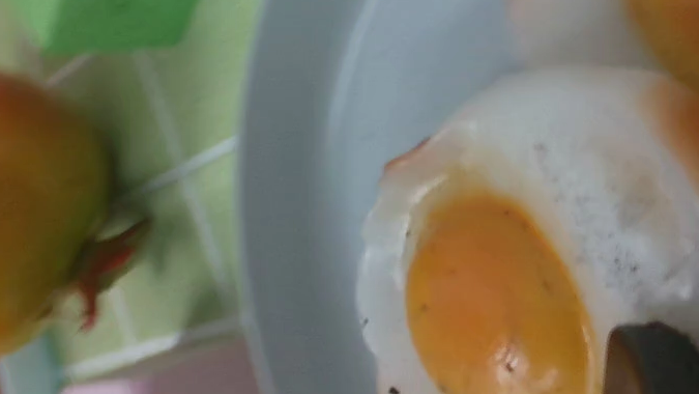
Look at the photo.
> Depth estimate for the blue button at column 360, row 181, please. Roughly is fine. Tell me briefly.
No blue button in view, so I can't say.
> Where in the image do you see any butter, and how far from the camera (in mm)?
No butter in view, so I can't say.
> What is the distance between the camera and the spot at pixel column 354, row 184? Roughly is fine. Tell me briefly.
I'd estimate 194 mm.
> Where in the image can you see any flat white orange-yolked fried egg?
column 565, row 214
